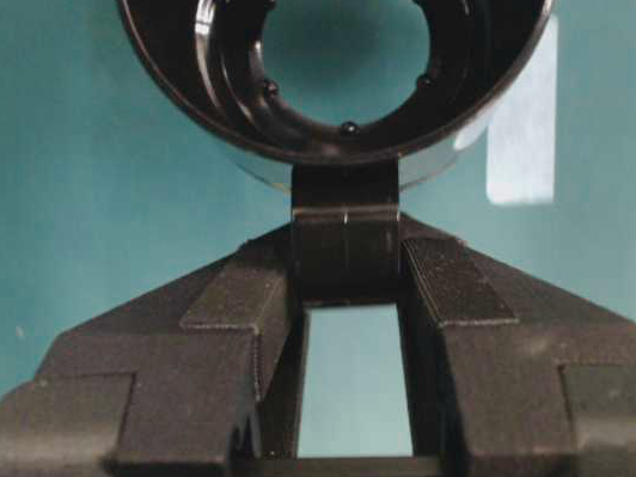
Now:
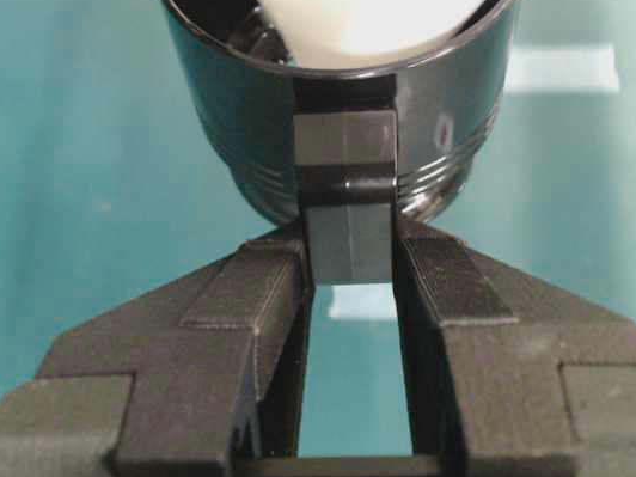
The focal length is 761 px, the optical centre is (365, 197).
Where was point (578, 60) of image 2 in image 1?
out of view
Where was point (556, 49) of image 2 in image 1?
out of view
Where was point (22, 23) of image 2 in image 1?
out of view
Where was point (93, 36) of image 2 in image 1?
out of view
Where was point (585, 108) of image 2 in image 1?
out of view
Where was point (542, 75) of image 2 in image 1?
out of view
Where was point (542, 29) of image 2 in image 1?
out of view
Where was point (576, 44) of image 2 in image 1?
out of view
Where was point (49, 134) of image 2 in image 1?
out of view
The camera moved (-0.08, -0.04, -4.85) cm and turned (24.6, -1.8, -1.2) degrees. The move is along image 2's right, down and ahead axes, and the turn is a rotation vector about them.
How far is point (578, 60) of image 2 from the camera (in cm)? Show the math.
Same point in image 1: out of view, so can't triangulate
Depth ≈ 29.0 cm
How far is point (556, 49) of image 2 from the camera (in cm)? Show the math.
Same point in image 1: out of view, so can't triangulate
Depth ≈ 29.3 cm
